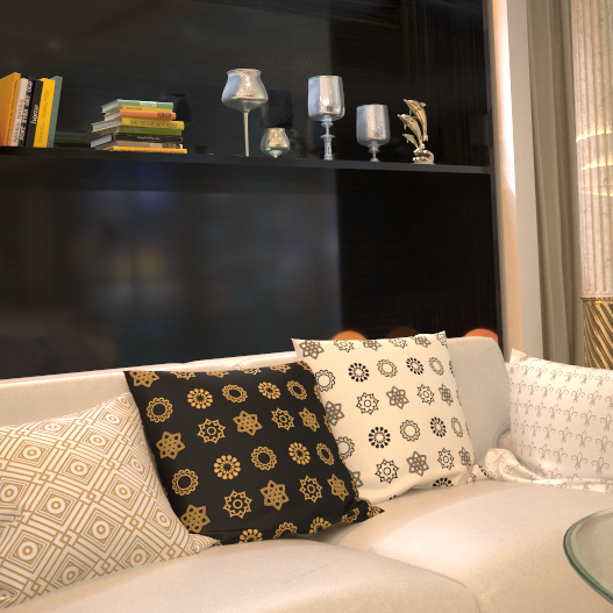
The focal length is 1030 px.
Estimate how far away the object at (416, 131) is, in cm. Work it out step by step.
Endpoints: (409, 99), (420, 163)
True span ~ 28.9 cm
Span in pixels = sqrt((420 - 409)**2 + (163 - 99)**2) = 65 px
Depth = focal length * true span / span in pixels = 1030 * 28.9 / 65 = 458.0 cm
